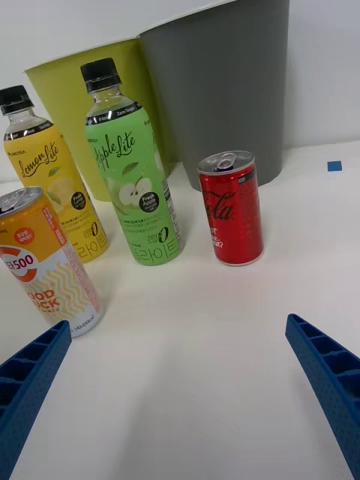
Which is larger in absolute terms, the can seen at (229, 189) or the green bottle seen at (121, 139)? The green bottle
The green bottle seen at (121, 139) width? Roughly 2.3 inches
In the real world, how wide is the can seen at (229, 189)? Roughly 2.0 inches
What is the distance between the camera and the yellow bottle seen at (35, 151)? Roughly 11.9 inches
